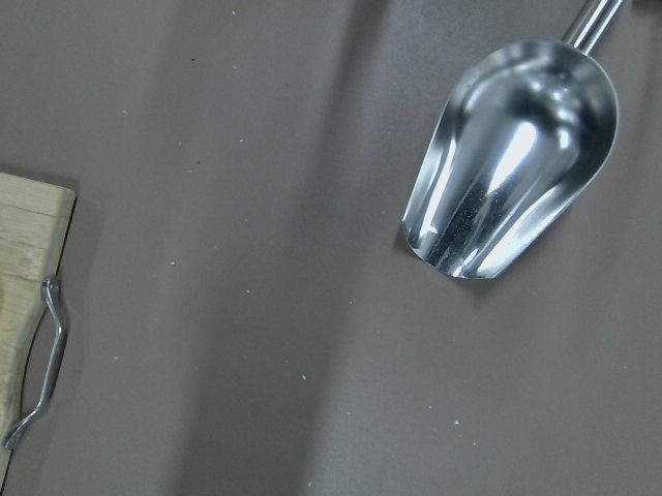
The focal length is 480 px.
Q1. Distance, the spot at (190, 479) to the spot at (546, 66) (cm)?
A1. 34.8

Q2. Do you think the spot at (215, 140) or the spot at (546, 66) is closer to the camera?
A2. spot at (546, 66)

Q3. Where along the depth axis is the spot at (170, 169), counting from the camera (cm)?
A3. 33.4

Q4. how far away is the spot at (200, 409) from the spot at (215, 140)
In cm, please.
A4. 18.5

